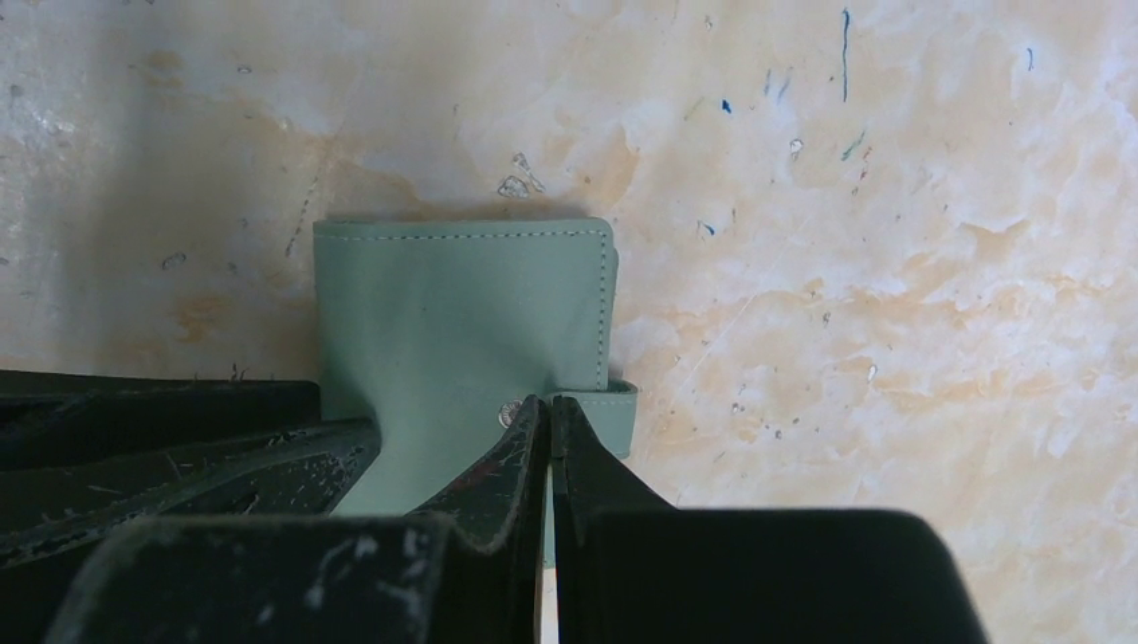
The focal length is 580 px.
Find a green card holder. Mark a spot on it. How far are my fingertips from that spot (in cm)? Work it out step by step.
Where the fingertips would meet: at (554, 405), depth ≈ 14.9 cm
Green card holder: at (467, 302), depth ≈ 14.7 cm
Ahead = object depth - fingertip depth = 14.7 - 14.9 = -0.2 cm
Right of the fingertips ≈ -2.2 cm
Down from the fingertips ≈ -2.6 cm
Straight-line distance = sqrt(ahead^2 + right^2 + down^2) = sqrt((-0.2)^2 + (-2.2)^2 + (-2.6)^2) = 3.4 cm
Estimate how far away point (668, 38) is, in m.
0.15
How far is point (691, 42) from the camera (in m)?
0.15
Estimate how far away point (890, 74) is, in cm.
17.1
